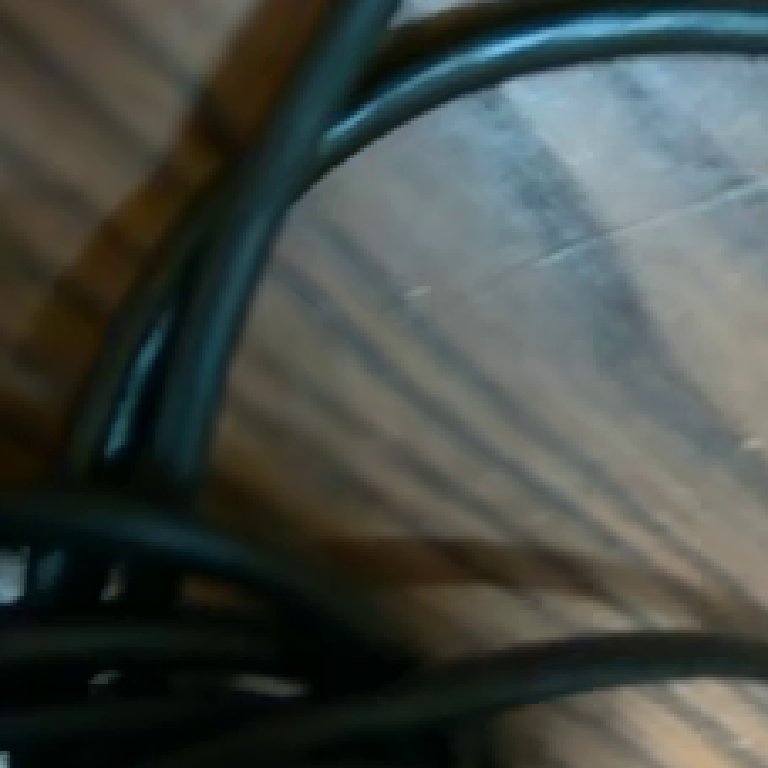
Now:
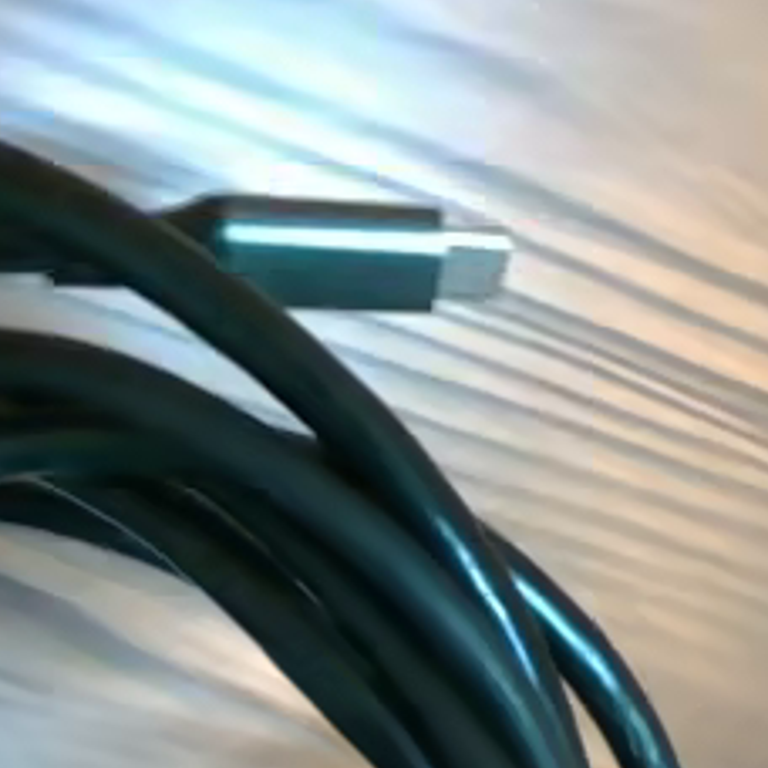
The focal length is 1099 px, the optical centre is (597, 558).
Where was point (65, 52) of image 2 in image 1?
out of view
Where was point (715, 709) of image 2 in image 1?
out of view
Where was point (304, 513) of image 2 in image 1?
moved
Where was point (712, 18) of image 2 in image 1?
out of view
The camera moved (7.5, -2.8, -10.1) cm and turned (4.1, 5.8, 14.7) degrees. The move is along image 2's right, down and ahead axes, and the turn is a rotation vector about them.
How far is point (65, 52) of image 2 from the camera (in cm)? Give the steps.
Same point in image 1: out of view, so can't triangulate
Depth ≈ 16.4 cm
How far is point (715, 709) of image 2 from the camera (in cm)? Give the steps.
Same point in image 1: out of view, so can't triangulate
Depth ≈ 27.5 cm
